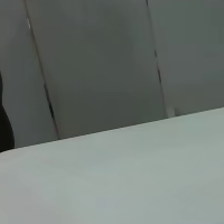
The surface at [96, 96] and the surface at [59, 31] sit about 0.21 metres from each other.
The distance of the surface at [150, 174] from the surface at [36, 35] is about 1.26 metres.
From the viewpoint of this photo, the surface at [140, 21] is 1.82 metres away.
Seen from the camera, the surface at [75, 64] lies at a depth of 1.89 metres.
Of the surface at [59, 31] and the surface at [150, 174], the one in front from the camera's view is the surface at [150, 174].
